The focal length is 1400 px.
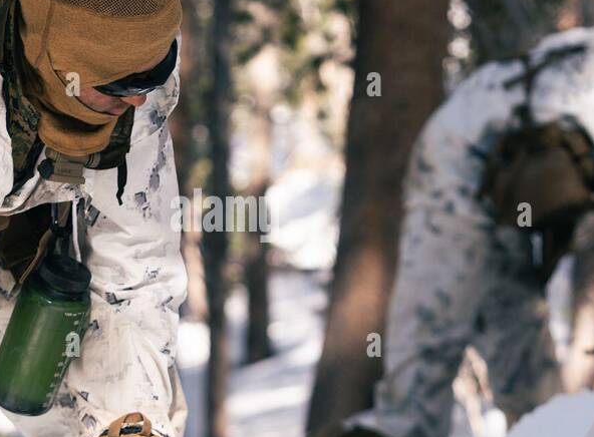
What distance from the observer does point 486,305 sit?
546cm

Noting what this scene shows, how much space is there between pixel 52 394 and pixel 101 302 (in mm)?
243

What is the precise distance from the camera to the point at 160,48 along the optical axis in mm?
2781

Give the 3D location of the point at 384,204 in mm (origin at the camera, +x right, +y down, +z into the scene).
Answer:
(423, -65, 6790)

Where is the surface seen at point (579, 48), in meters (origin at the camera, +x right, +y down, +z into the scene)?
(0.98, -0.59, 4.92)

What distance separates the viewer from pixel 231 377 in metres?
16.9

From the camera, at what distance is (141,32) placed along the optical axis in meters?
2.72

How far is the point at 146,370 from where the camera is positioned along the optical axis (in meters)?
3.25

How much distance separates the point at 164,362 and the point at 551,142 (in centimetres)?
208

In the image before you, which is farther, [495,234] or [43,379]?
[495,234]

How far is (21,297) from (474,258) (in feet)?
8.48

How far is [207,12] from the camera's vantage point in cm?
1571

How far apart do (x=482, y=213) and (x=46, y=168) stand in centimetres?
263

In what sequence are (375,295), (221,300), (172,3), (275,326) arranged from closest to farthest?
1. (172,3)
2. (375,295)
3. (221,300)
4. (275,326)

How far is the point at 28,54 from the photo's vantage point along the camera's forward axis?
2.76 metres

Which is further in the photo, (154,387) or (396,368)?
(396,368)

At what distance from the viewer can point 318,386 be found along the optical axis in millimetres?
6890

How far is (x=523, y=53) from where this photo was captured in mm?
5189

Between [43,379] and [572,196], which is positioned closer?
[43,379]

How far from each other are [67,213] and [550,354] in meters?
2.92

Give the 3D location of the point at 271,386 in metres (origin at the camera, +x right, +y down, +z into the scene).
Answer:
(-0.28, 1.86, 15.45)

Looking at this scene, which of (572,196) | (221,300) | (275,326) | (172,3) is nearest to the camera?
(172,3)

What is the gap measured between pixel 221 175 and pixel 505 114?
787cm
